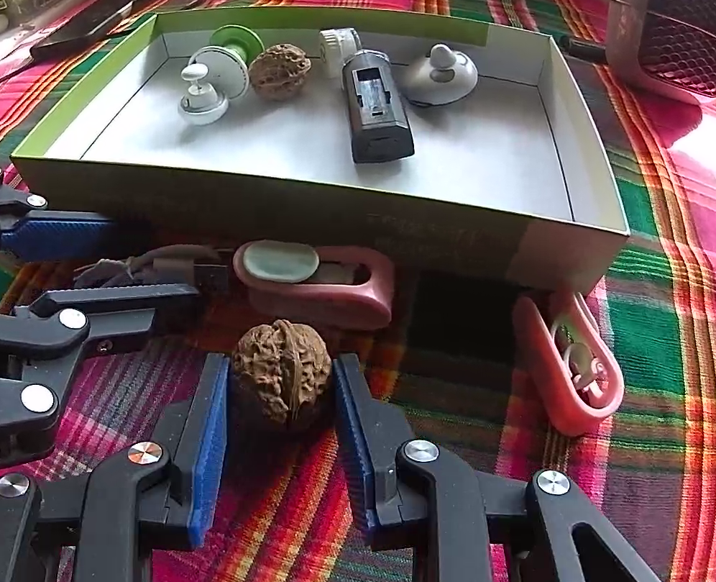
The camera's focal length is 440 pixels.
Of the spot at pixel (430, 81) and the spot at pixel (398, 323), the one sitting further away is the spot at pixel (430, 81).
Comparing how far the spot at pixel (126, 244) and the spot at pixel (16, 327) are from the camera, the farther is the spot at pixel (126, 244).
The camera sees the spot at pixel (3, 432) at a depth of 63 mm.
The spot at pixel (217, 137) is at a depth of 195 mm.
The spot at pixel (355, 426) is at a depth of 92 mm.
